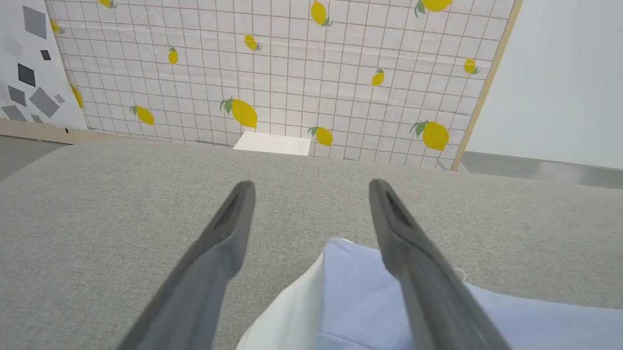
true distance the spot at pixel [193, 160] to the spot at pixel [564, 210] (cm):
46
the spot at pixel [119, 227] camera depth (cm):
26
distance camera to the spot at pixel [512, 304] (cm):
22
the spot at pixel [513, 252] depth estimate (cm):
27
estimated depth of the spot at pixel [564, 210] (cm):
35
depth of the spot at pixel [67, 86] (cm):
89
point-to-point distance the spot at pixel [119, 227]–the spot at pixel [512, 304] (cm):
34
